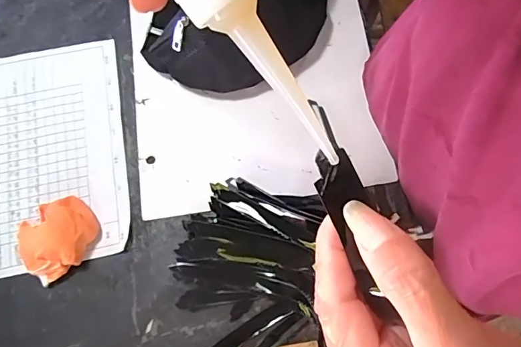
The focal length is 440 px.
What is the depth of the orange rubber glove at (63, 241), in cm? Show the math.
Opposite edges: (25, 268), (91, 208)
True size ≈ 10.1 cm
Size in the image = √((91 - 25)² + (268 - 208)²) = 89 px
Depth = focal length × true size / size in the image = 440 × 10.1 / 89 = 49.9 cm
